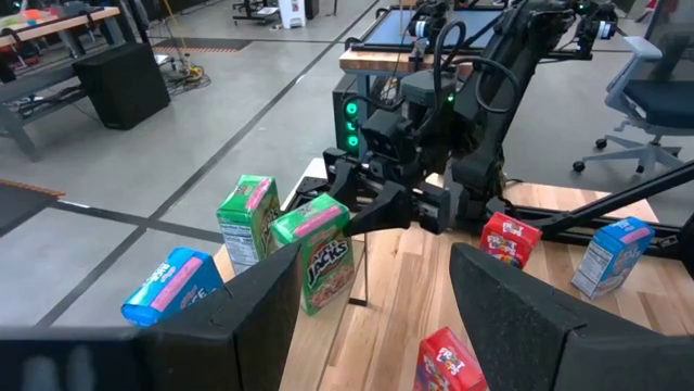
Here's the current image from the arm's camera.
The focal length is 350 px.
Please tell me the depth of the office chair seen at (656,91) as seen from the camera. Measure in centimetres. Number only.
193.9

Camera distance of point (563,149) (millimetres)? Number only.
2425

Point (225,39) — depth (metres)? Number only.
5.151

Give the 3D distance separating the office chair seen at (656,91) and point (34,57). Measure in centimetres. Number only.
459.0

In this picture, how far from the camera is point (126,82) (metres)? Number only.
2.917

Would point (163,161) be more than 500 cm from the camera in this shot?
no

